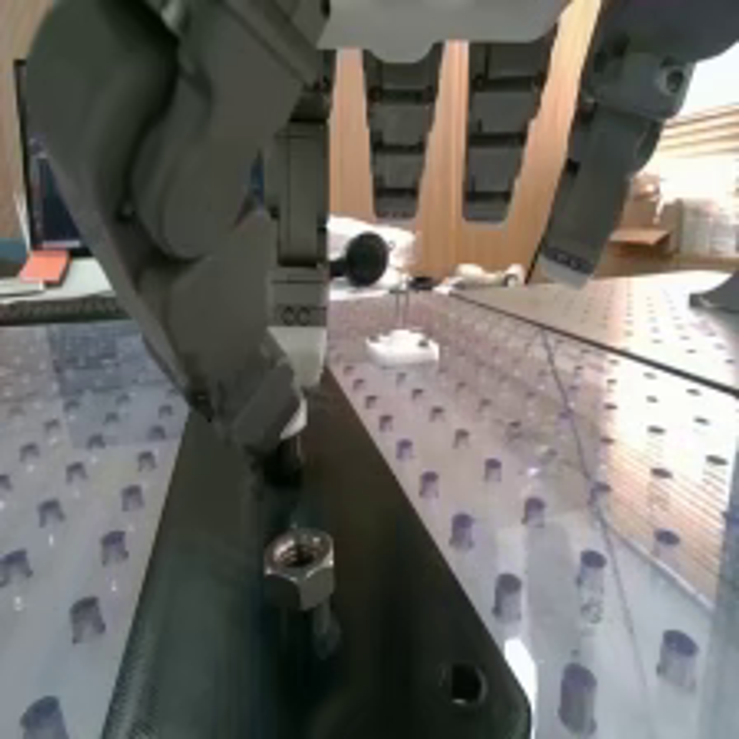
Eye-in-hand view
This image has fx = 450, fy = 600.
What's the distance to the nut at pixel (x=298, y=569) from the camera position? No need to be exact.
Estimated at 8 cm.
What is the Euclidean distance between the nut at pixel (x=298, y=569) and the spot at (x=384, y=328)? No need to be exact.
The distance is about 29 cm.
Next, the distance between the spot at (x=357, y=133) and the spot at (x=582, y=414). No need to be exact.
Estimated: 259 cm.
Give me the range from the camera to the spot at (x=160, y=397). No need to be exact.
Depth: 24 cm.
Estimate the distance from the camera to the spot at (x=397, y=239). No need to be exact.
Maybe 126 cm.
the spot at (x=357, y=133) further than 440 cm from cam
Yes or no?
no
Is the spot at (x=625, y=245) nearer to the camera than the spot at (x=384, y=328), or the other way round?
The spot at (x=384, y=328) is nearer the lens.
